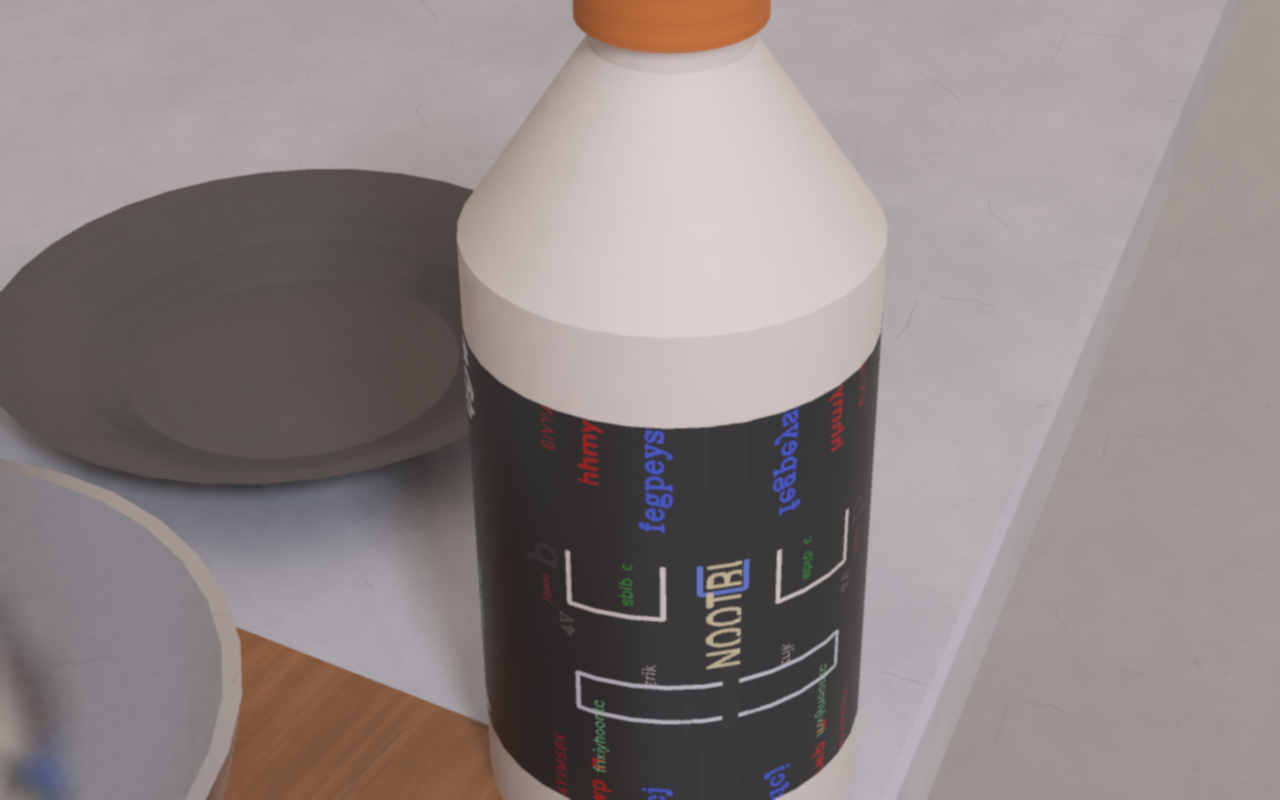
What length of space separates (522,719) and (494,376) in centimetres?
7.0

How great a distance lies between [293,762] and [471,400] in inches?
3.75

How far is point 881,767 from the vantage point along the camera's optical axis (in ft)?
1.31

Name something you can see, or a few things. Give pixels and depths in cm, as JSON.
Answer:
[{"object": "plate", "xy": [246, 329], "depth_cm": 52.5}]

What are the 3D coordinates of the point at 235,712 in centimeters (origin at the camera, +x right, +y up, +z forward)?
(-6.3, -4.9, 33.1)

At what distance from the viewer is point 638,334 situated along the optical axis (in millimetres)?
315

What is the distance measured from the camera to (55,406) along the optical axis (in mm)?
478

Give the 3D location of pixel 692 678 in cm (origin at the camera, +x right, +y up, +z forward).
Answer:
(0.9, -4.6, 35.1)

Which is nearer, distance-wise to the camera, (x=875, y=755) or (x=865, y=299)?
(x=865, y=299)

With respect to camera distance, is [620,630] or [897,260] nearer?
[620,630]

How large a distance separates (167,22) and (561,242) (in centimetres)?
41.0

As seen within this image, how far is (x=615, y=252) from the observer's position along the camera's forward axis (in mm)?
315

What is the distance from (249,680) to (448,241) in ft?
0.51

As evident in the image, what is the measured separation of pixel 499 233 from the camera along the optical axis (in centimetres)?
32.7

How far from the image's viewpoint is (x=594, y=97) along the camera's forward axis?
0.32 metres

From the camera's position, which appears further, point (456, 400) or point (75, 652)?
point (456, 400)

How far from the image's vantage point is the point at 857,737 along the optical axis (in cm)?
40.8

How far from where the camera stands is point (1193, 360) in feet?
5.51
